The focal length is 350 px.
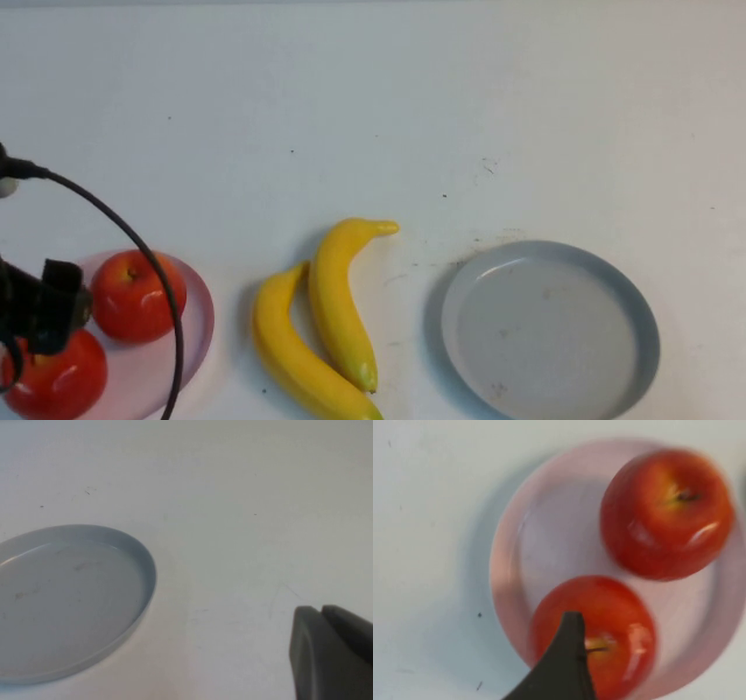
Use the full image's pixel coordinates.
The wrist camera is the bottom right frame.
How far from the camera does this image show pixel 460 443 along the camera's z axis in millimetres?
292

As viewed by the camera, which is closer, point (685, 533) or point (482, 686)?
point (685, 533)

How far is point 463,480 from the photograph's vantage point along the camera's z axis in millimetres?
289

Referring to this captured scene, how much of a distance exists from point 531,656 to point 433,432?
0.661 feet

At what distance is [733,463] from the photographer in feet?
0.921

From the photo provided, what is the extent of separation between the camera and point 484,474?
0.288m

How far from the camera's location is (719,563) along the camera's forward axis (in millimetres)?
269

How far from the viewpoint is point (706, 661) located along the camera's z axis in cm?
25.3

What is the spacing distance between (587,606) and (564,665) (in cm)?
12.5

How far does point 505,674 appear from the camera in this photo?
0.269m

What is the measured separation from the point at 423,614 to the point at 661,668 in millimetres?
186

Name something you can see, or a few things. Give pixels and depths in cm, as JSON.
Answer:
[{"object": "pink plate", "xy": [547, 536], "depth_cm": 27.7}]

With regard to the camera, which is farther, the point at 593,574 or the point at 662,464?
the point at 593,574

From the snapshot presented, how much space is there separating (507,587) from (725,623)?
0.163 m

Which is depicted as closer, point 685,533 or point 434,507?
point 685,533

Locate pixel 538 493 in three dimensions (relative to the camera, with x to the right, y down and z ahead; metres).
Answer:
(-0.015, -0.057, 0.274)

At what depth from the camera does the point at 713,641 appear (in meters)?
0.259

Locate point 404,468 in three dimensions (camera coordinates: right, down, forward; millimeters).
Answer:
(-125, -81, 292)
